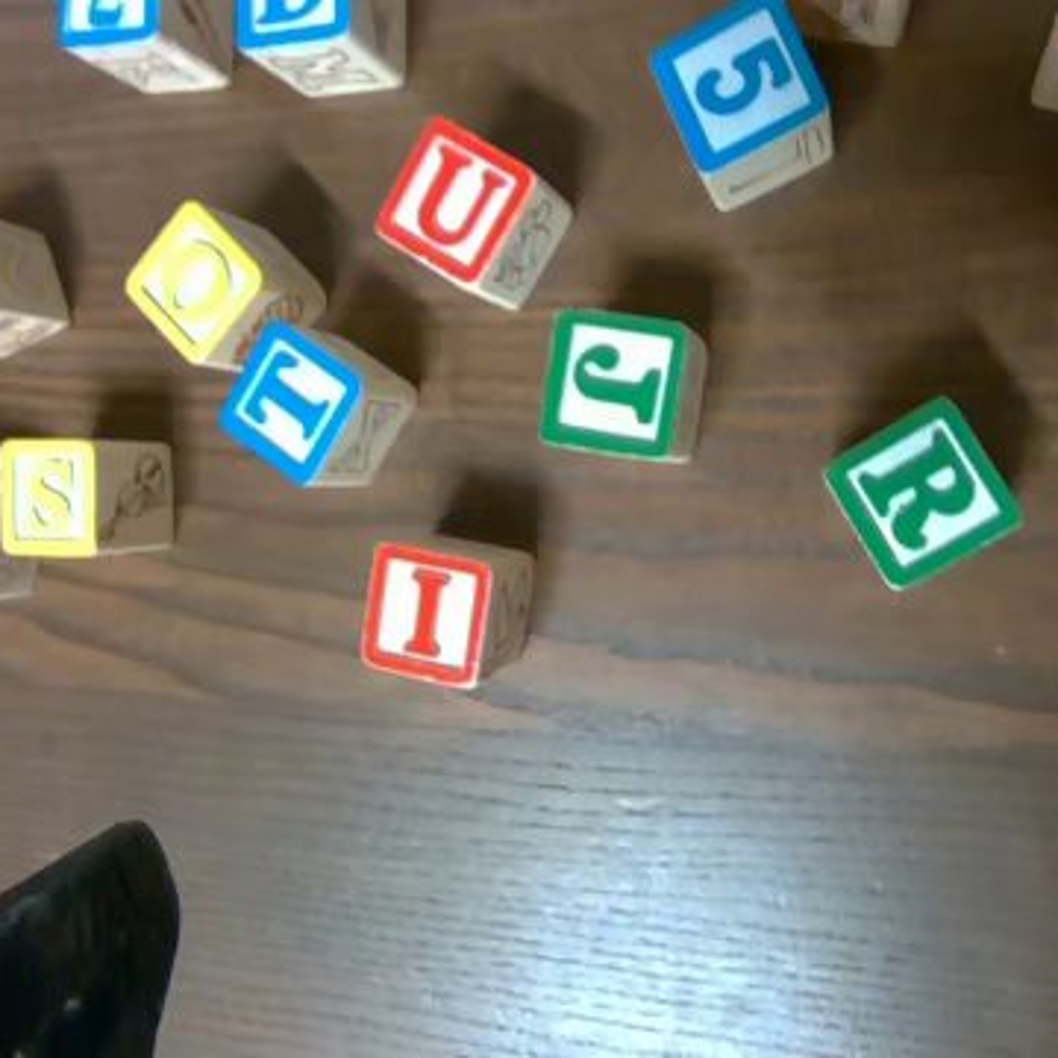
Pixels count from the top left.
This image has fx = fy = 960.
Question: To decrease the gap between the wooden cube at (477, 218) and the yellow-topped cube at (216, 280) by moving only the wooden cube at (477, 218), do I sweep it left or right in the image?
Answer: left

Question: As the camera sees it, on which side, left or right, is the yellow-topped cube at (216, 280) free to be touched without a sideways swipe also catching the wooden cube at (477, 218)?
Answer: left

